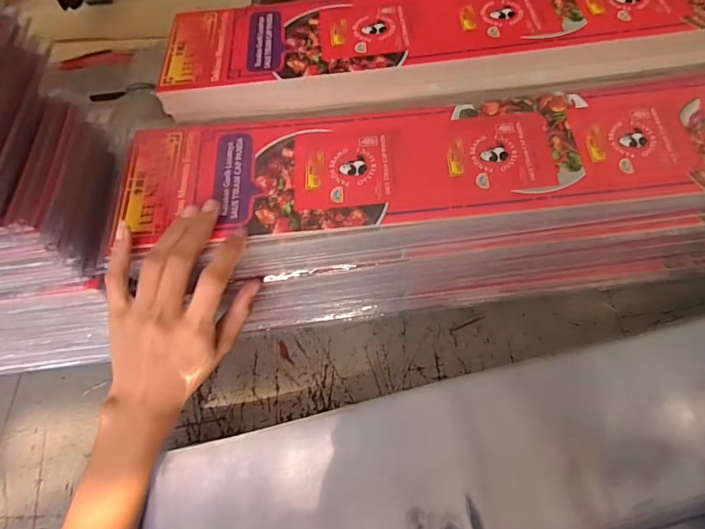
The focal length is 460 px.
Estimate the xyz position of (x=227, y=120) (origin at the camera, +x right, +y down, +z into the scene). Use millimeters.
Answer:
(-97, -116, 387)

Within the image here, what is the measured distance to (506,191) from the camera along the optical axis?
1.068 ft

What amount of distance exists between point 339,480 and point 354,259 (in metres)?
0.161

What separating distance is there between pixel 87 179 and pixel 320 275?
7.00 inches

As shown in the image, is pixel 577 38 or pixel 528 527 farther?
pixel 577 38

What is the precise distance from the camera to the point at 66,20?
723 mm

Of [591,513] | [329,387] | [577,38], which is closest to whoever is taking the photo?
[591,513]

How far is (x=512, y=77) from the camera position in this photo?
36.0 cm

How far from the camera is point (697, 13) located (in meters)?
0.335

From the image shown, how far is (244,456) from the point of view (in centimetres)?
36.1

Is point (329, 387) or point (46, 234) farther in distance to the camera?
point (329, 387)

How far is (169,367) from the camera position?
0.333m

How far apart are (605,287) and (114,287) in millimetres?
401

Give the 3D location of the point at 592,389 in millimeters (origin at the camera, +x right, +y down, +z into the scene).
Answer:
(191, 99, 346)

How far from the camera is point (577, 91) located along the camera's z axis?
35.7cm

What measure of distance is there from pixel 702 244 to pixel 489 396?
0.236m

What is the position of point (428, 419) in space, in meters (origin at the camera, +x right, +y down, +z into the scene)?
(0.060, 0.119, 0.351)

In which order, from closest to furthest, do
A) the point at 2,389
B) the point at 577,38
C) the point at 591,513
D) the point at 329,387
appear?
the point at 591,513, the point at 577,38, the point at 329,387, the point at 2,389

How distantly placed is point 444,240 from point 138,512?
286 millimetres

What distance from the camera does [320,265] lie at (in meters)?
0.361

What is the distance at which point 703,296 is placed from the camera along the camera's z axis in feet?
1.307

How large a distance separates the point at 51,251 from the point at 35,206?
28 mm

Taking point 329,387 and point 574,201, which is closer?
point 574,201
